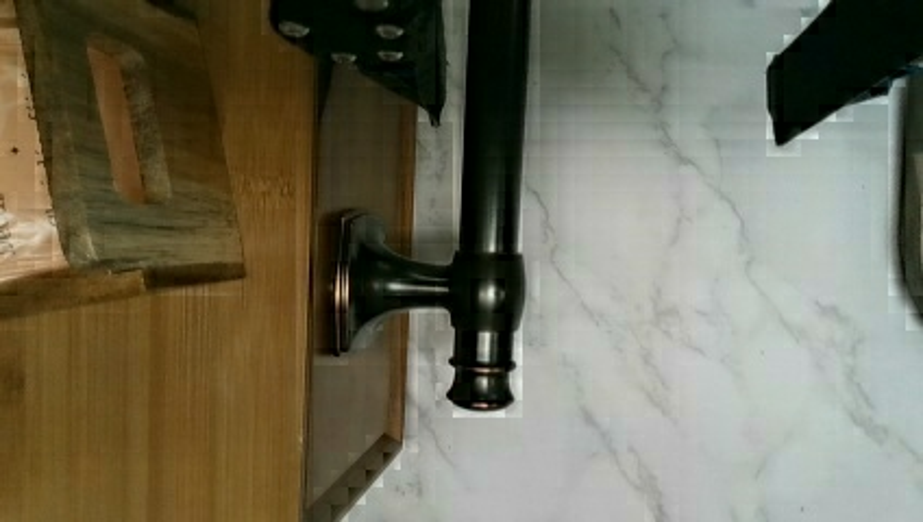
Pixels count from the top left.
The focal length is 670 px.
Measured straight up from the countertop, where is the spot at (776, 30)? 0.0 centimeters
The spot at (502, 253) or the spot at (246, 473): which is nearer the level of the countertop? the spot at (502, 253)
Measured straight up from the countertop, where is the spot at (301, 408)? 12.6 centimeters
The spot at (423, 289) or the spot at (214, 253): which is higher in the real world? the spot at (214, 253)
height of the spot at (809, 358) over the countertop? 0.0 centimeters
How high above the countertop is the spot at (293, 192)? 12.8 centimeters
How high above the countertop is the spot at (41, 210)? 16.5 centimeters
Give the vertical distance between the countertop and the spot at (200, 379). 12.7 centimeters
